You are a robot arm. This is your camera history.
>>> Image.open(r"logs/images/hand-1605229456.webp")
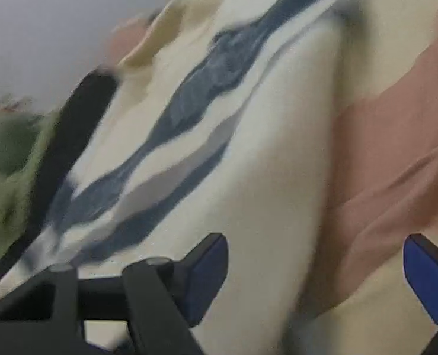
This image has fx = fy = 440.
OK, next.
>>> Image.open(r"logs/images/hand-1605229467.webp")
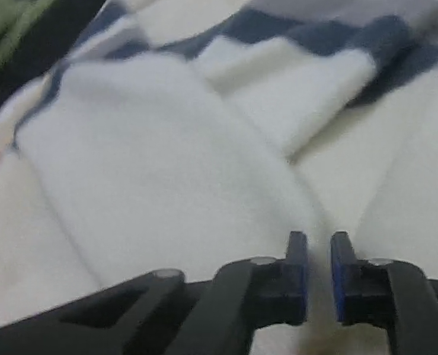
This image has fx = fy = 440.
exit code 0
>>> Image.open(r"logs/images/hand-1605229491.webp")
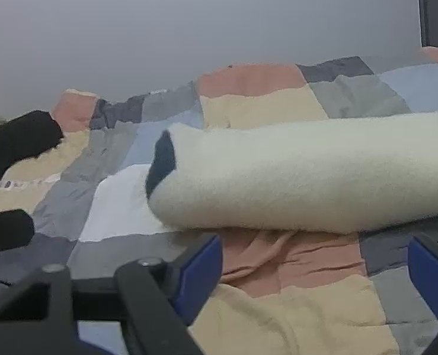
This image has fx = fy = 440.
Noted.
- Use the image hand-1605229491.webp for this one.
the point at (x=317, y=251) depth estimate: 18 inches.
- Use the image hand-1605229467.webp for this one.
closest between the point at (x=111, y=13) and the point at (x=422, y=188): The point at (x=422, y=188).
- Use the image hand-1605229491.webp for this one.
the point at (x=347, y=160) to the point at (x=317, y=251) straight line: 4 inches.
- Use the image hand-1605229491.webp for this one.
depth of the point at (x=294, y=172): 18 inches.
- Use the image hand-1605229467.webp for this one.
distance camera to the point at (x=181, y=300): 4 inches.
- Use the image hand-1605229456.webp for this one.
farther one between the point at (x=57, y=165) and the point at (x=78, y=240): The point at (x=57, y=165).
